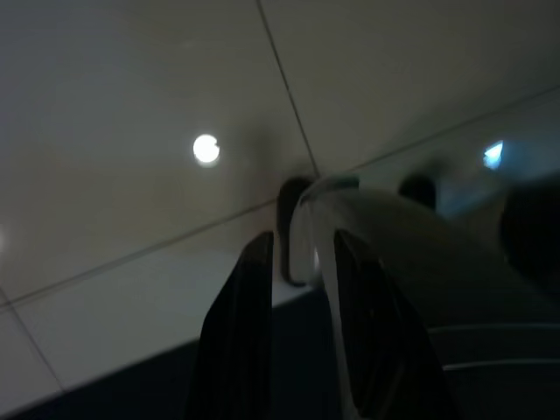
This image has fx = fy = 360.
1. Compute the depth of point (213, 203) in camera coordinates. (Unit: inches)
23.8 inches
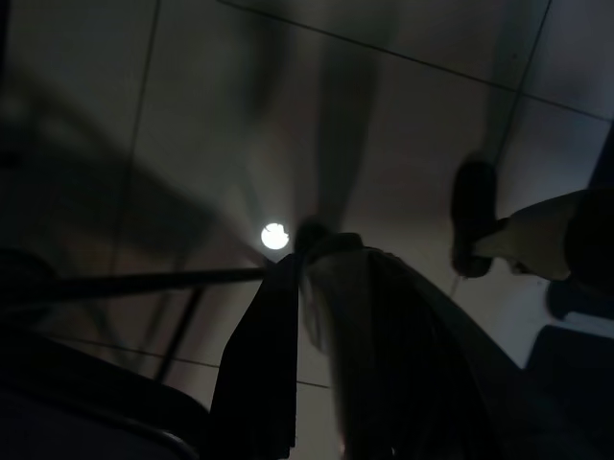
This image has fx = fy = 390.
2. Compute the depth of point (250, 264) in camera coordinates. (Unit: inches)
24.9 inches
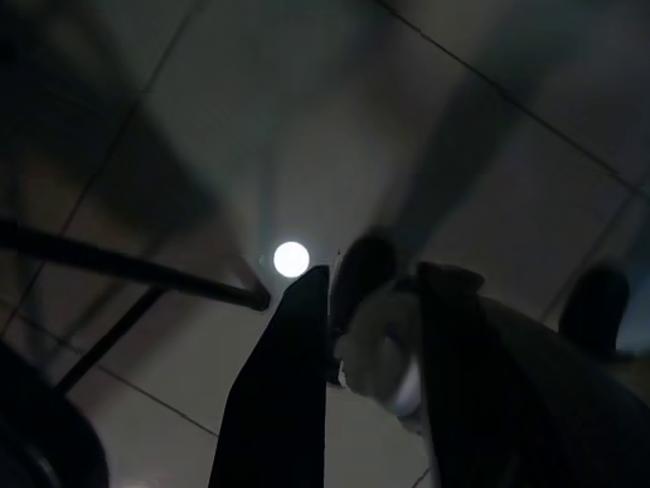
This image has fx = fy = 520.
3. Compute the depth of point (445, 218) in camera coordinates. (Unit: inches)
24.1 inches
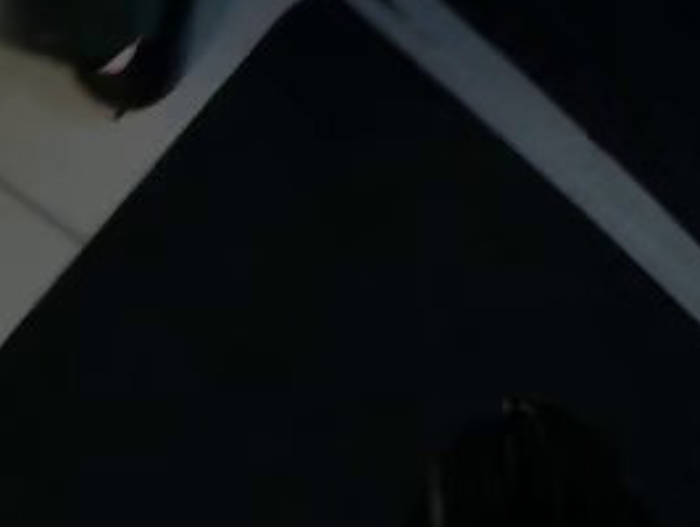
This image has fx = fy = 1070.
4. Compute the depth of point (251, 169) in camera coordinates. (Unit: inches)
24.9 inches
